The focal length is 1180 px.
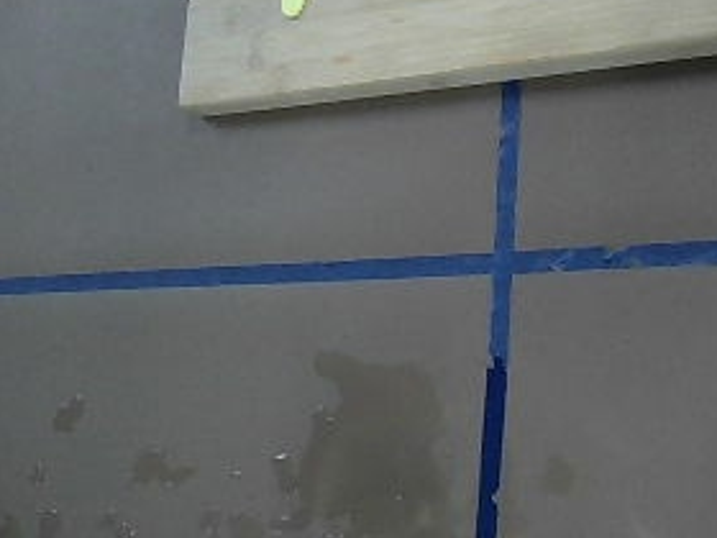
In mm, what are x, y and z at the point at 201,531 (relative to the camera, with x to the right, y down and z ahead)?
(-78, 131, 588)

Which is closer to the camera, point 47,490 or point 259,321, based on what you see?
point 259,321

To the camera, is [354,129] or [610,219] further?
[354,129]

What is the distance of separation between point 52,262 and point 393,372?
24.3 cm

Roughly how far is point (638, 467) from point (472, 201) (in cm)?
14.5

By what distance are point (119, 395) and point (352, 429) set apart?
15.3 centimetres

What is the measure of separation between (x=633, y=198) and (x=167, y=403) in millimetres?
266

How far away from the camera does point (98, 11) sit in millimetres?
705

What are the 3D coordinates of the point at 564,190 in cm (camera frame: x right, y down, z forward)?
(8.9, -3.4, 51.1)

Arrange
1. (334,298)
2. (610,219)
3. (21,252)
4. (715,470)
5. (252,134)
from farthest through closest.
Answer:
(21,252), (252,134), (334,298), (610,219), (715,470)

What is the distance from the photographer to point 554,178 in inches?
20.30

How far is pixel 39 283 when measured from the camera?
690 millimetres

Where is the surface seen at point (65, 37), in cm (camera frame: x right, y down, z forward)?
(-16.9, -13.4, 71.9)

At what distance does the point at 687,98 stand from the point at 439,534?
21.3 centimetres

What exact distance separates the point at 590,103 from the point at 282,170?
167 millimetres

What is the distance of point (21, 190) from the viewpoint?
0.713 metres

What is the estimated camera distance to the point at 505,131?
53.4 centimetres

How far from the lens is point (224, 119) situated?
2.081ft

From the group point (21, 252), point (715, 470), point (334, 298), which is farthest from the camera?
point (21, 252)

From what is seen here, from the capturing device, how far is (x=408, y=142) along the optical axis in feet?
1.849

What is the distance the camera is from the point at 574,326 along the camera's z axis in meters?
0.495

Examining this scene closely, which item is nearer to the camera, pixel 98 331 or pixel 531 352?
pixel 531 352

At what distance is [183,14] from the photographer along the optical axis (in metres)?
0.666
